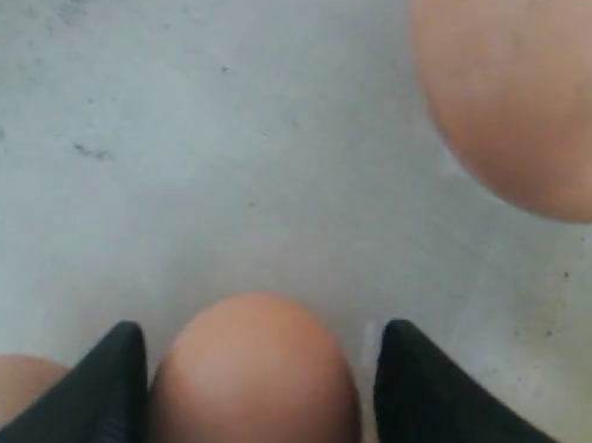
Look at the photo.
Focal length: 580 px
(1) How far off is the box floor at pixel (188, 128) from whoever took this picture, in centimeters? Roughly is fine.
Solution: 12 centimeters.
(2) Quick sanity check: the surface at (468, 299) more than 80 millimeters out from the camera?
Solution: Yep.
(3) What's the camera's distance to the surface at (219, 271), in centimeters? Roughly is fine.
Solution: 13 centimeters.
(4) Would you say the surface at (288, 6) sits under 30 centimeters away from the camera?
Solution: Yep.
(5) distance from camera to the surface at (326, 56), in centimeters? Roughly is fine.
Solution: 12 centimeters.
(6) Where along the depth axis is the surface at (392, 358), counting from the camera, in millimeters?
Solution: 119 millimeters.
